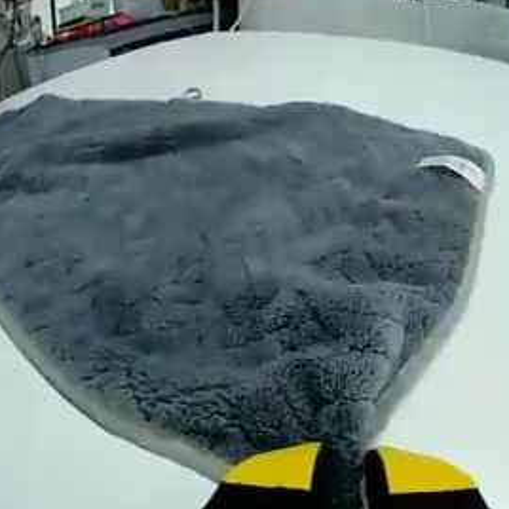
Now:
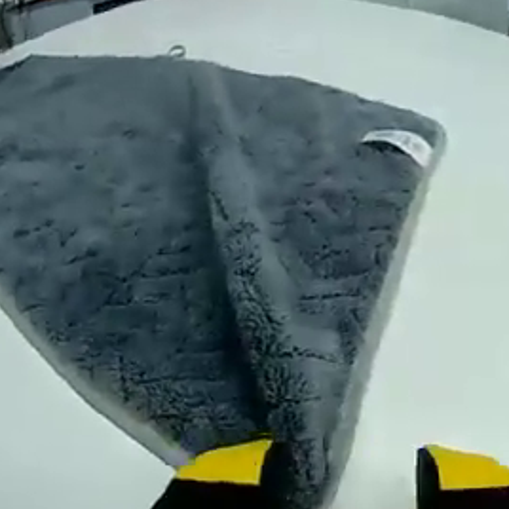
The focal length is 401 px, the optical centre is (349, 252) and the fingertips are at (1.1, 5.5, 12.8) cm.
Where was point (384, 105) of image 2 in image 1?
[429, 133]
